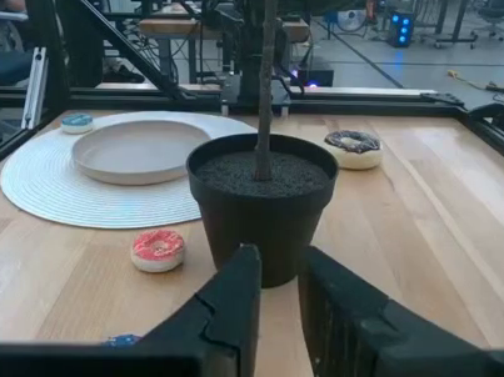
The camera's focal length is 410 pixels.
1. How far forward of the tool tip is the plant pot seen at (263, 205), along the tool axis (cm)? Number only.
16.6
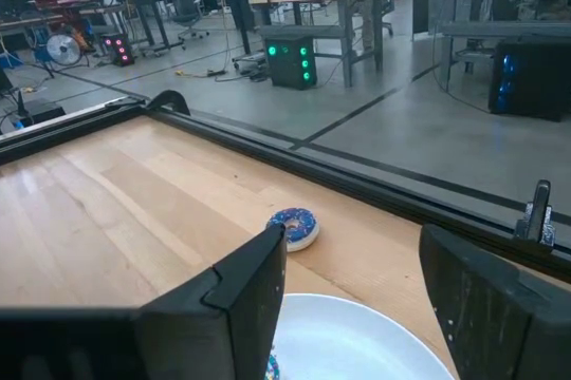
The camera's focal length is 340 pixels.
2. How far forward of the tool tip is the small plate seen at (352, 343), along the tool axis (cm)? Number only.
6.3
